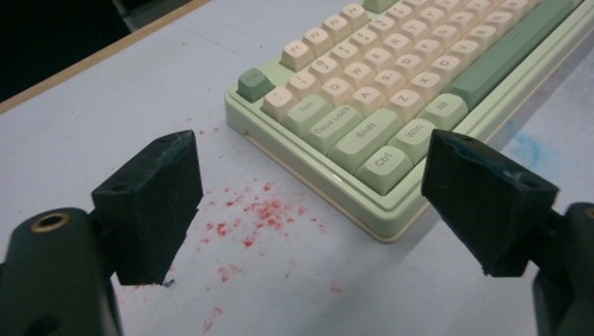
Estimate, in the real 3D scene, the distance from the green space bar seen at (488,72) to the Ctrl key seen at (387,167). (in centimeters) ~8.6 cm
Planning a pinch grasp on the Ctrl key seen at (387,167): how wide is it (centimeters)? ~2.2 cm
